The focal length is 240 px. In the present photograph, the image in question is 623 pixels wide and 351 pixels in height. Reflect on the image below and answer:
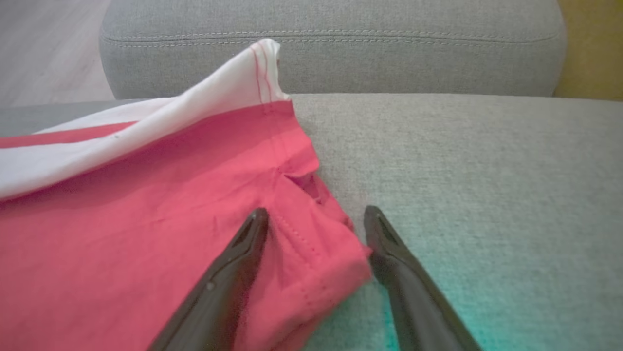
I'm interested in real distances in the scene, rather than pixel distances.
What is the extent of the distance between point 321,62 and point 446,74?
13.0 centimetres

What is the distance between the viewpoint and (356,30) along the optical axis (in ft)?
0.76

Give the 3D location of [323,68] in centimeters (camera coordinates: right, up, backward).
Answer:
(1.2, 13.5, -25.5)

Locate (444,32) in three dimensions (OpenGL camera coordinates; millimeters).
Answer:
(127, 156, -225)

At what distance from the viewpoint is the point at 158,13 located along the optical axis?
252 millimetres

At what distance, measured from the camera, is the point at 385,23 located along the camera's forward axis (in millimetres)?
227

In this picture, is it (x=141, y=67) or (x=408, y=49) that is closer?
(x=408, y=49)

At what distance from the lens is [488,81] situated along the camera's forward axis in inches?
9.70

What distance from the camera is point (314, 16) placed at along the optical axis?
0.23 m

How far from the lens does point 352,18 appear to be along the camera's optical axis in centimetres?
22.9

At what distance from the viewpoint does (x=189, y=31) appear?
249mm

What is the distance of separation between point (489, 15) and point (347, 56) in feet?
0.45

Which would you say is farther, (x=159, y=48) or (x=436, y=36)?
(x=159, y=48)

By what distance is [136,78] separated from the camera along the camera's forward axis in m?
0.28

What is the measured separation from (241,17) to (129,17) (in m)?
0.14

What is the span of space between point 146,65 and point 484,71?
1.212 feet

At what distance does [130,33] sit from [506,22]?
39.1 cm

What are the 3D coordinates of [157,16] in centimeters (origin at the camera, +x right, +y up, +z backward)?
(-16.7, 19.5, -25.2)

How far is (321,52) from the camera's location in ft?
0.81

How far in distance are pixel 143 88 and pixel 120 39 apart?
5.4 cm

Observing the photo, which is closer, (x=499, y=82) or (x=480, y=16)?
(x=480, y=16)
